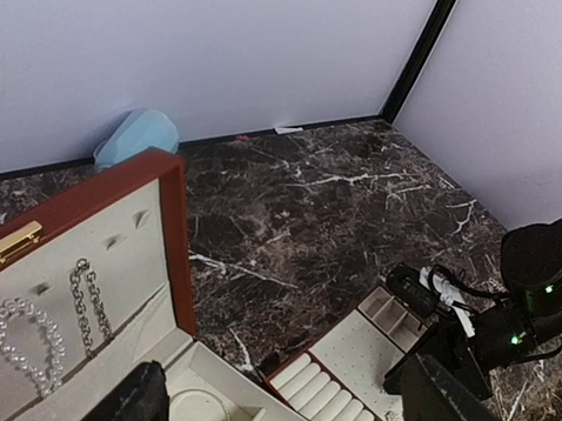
gap fingertips the case at x=120, y=219: 6.6 inches
